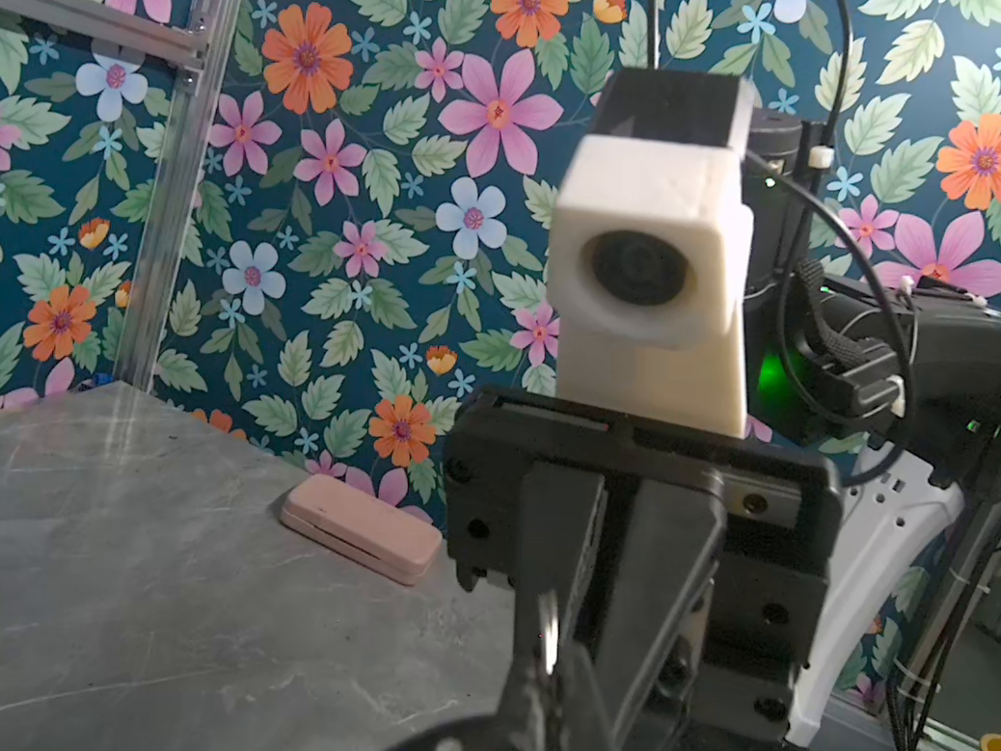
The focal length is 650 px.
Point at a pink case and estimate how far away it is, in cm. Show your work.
Pixel: (351, 522)
Edge pixels: (290, 492), (432, 562)
Size in the image = sqrt((432 - 290)^2 + (562 - 492)^2) = 158 px
Actual size: about 16.4 cm
Depth = focal length * actual size / size in the image = 650 * 16.4 / 158 = 67.5 cm
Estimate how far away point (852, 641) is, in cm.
43.4
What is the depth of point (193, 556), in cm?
58.9
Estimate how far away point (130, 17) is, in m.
0.664
